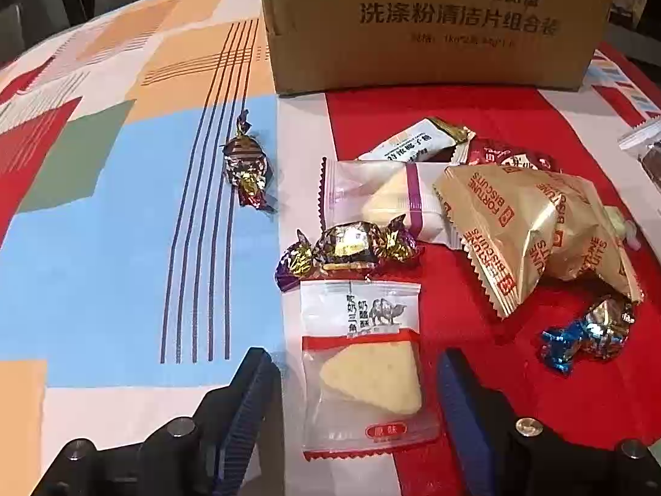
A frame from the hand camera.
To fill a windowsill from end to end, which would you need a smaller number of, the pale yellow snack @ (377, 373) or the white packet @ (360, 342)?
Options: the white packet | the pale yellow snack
the white packet
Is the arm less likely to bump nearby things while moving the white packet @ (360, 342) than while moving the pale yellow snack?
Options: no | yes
no
